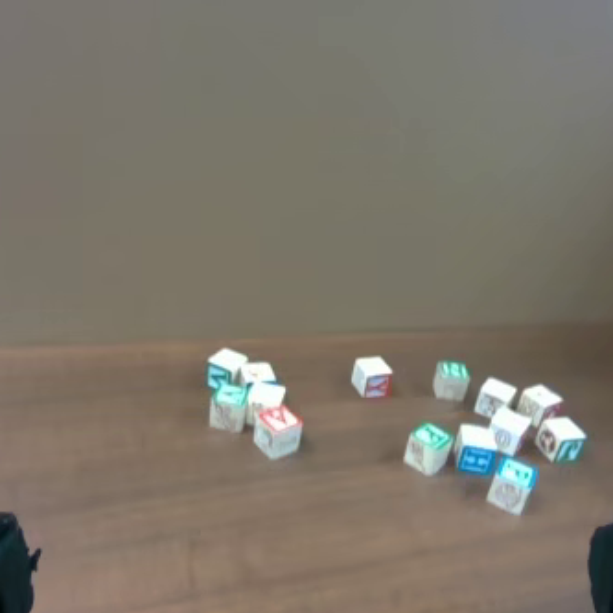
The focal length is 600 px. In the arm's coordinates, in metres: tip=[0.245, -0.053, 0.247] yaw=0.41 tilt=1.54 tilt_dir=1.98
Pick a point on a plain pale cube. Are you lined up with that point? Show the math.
Plain pale cube: pixel (426, 453)
Where the gripper would land if it went straight down: below the picture
Offset right in the picture ≈ 0.126 m
Offset up in the picture ≈ 0.336 m
Picture right, in the arm's axes = (cos(yaw), sin(yaw)) = (cos(0.41), sin(0.41)) = (0.917, 0.399)
Picture up, in the arm's axes = (-sin(yaw), cos(yaw)) = (-0.399, 0.917)
Move = offset right × picture right + offset up × picture up = 0.126 × (0.917, 0.399) + 0.336 × (-0.399, 0.917) = (-0.019, 0.358) m
New position = tip + move = (0.245, -0.053) + (-0.019, 0.358) = (0.226, 0.305) m
Length of the move = √((-0.019)² + 0.358²) = 0.359 m
Lined up (within 0.02 m)? 0.359 ≥ 0.02, so no
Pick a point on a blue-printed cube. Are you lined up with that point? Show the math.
Blue-printed cube: pixel (475, 450)
Where the gripper would land if it went straight down: below the picture
Offset right in the picture ≈ 0.170 m
Offset up in the picture ≈ 0.341 m
Picture right, in the arm's axes = (cos(yaw), sin(yaw)) = (cos(0.41), sin(0.41)) = (0.917, 0.399)
Picture up, in the arm's axes = (-sin(yaw), cos(yaw)) = (-0.399, 0.917)
Move = offset right × picture right + offset up × picture up = 0.170 × (0.917, 0.399) + 0.341 × (-0.399, 0.917) = (0.020, 0.381) m
New position = tip + move = (0.245, -0.053) + (0.020, 0.381) = (0.265, 0.328) m
Length of the move = √(0.020² + 0.381²) = 0.382 m
Lined up (within 0.02 m)? 0.382 ≥ 0.02, so no
